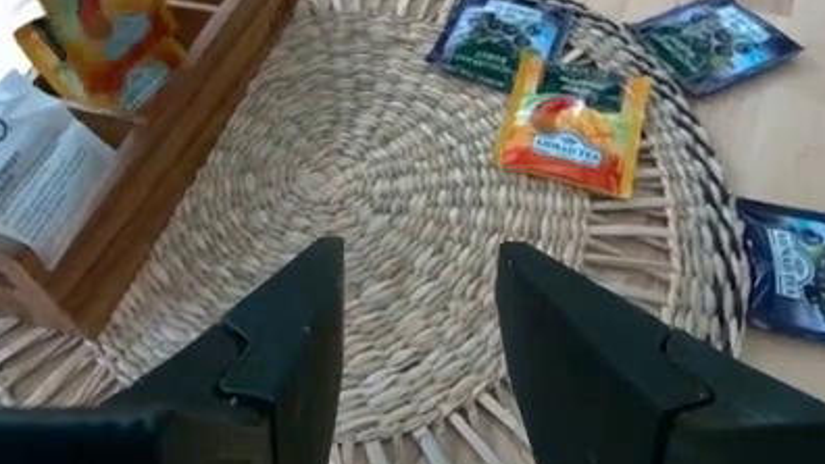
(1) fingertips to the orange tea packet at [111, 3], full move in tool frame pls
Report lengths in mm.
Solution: 131 millimetres left, then 17 millimetres up, then 220 millimetres forward.
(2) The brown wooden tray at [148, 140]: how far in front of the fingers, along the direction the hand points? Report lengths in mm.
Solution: 183 millimetres.
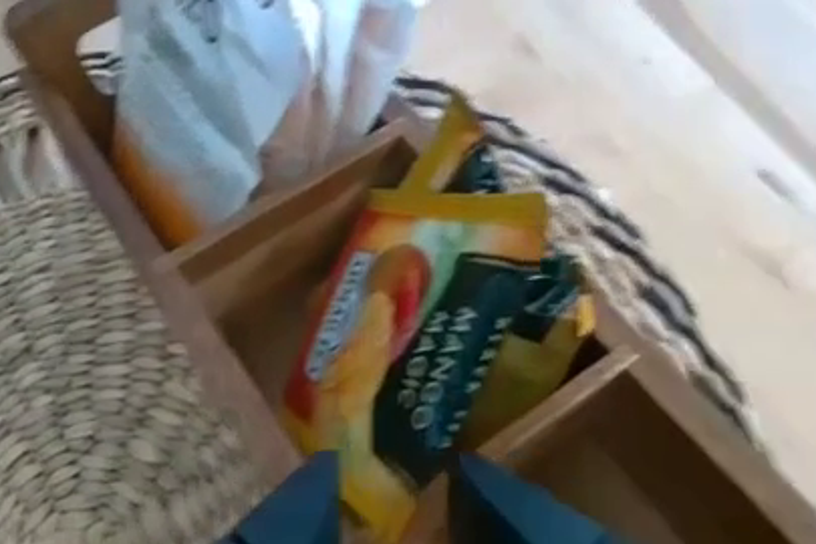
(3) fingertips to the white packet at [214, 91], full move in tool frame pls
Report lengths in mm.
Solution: 42 millimetres left, then 62 millimetres up, then 72 millimetres forward.
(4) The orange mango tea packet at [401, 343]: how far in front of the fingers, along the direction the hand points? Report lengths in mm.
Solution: 29 millimetres.
